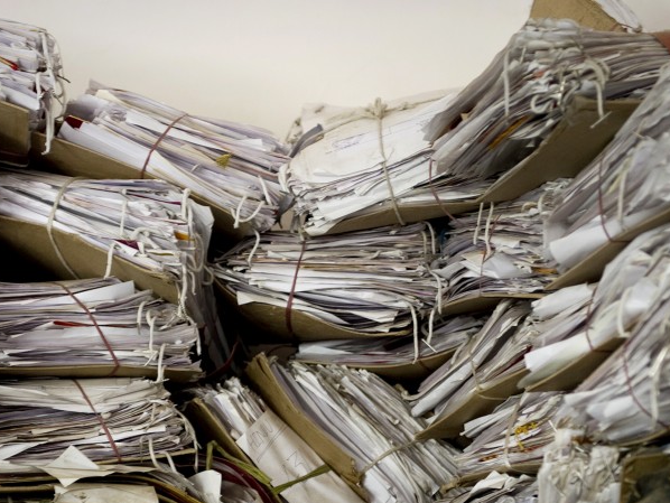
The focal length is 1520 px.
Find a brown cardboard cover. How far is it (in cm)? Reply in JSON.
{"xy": [524, 175], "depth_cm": 180.0}
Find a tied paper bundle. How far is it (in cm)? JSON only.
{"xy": [651, 273], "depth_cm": 152.5}
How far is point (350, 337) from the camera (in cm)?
213.0
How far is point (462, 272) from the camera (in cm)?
198.2
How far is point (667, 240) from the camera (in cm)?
153.4
